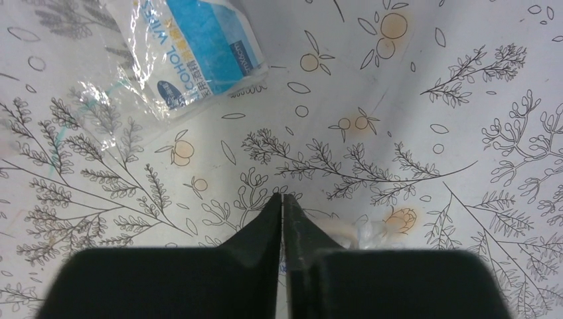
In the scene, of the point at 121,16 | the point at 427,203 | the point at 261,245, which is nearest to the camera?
the point at 261,245

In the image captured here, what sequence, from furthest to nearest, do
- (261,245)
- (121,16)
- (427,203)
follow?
1. (427,203)
2. (121,16)
3. (261,245)

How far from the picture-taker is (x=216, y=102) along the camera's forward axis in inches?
5.28

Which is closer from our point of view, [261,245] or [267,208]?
[261,245]

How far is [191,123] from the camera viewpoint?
13.7cm

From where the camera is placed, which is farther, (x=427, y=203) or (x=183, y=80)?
(x=427, y=203)

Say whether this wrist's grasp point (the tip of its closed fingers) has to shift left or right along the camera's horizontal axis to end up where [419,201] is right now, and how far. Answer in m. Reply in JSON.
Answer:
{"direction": "right", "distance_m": 0.079}

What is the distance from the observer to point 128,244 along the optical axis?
156 mm

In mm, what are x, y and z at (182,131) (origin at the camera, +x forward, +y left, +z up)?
(137, 49, 15)

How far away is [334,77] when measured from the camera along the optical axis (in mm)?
136

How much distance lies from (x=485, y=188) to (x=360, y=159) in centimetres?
8.2

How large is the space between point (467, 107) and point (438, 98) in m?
0.02

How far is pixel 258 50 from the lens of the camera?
118mm

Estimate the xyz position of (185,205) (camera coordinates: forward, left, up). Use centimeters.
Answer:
(15.1, 5.2, -2.3)

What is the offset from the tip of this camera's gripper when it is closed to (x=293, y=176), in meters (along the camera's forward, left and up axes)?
(0.003, -0.006, 0.011)

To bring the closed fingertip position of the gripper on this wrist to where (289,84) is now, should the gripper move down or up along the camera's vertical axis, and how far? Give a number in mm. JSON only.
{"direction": "up", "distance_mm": 55}

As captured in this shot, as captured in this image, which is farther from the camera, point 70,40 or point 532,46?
point 532,46

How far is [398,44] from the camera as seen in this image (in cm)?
13.4

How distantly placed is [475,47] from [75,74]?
185mm

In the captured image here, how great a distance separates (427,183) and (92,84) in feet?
0.58

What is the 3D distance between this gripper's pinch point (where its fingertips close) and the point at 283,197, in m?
0.01

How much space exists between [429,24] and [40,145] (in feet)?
0.62

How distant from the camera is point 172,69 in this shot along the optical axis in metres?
0.12

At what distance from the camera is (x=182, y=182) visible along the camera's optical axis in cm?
14.7

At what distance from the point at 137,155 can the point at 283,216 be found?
0.267ft

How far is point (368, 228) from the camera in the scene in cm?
16.9

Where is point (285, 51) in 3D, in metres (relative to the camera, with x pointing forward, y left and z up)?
(0.130, -0.001, 0.050)
